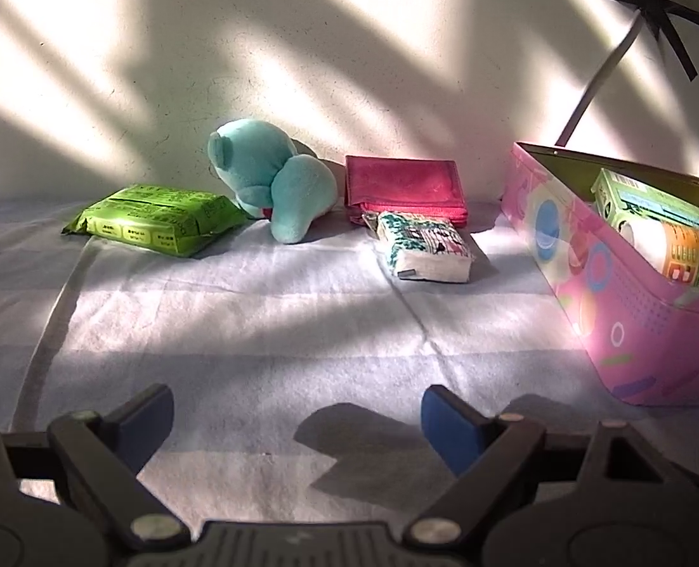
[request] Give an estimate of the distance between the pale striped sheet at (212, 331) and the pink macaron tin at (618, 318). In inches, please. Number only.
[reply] 8.8
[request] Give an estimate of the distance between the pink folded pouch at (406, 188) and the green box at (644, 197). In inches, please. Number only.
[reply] 8.3
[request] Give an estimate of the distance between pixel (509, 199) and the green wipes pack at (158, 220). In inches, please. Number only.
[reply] 12.6
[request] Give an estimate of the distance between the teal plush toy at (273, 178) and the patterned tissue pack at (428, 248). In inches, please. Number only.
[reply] 5.3
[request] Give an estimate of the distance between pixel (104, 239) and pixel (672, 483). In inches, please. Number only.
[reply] 14.7
